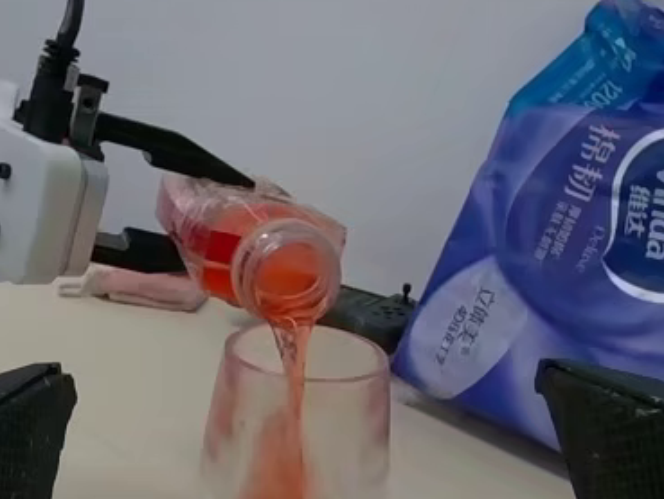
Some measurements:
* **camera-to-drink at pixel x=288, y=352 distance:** 9 in
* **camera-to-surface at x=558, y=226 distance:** 23 in
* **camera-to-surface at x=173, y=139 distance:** 11 in
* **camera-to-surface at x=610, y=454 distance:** 3 in
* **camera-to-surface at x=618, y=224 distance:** 22 in
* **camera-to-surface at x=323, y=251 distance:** 9 in
